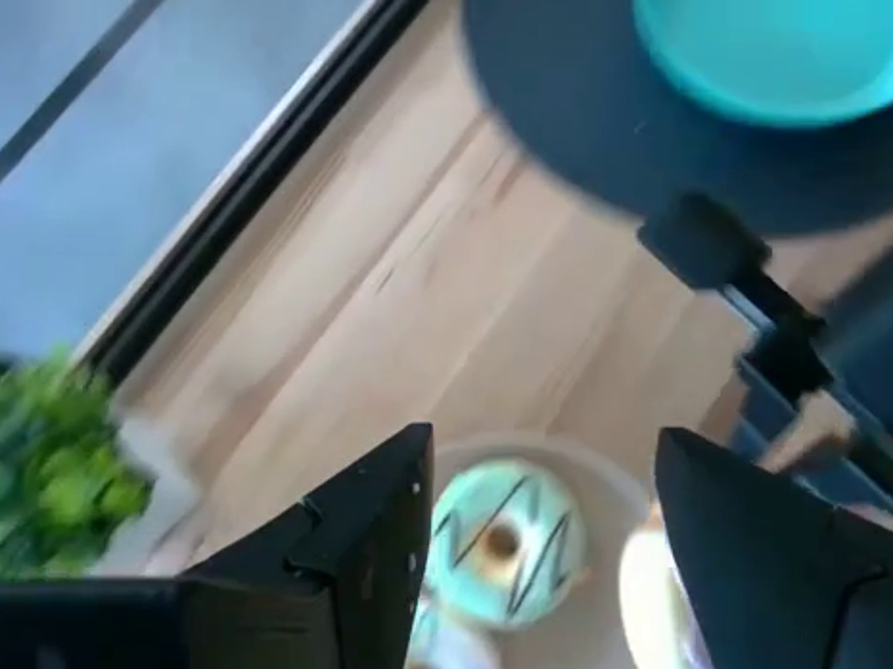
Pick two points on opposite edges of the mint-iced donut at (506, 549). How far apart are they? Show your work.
Real span ≈ 8.5 cm
Opposite edges: (496, 627), (519, 460)
Span in pixels = √((519 - 496)² + (627 - 460)²) = 169 px
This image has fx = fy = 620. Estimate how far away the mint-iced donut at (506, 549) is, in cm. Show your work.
Depth = focal length · real span / span in pixels = 620 · 8.5 / 169 = 31.2 cm
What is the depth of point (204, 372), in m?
0.41
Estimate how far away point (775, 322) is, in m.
0.23
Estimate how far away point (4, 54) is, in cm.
177.2
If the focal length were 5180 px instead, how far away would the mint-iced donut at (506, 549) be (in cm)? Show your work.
Depth = focal length · real span / span in pixels = 5180 · 8.5 / 169 = 260.5 cm
